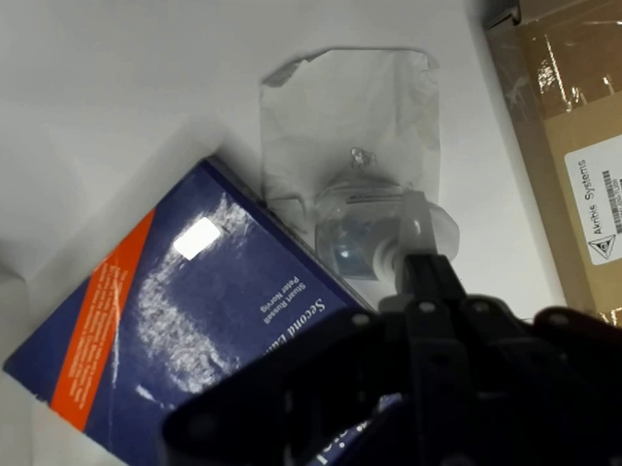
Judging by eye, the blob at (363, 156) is 0.320 m from the camera.
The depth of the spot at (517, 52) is 0.278 m.
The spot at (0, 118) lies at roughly 0.311 m from the camera.
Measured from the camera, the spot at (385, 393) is 0.125 m away.
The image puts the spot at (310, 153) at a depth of 0.318 m.
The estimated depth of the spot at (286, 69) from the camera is 0.307 m.
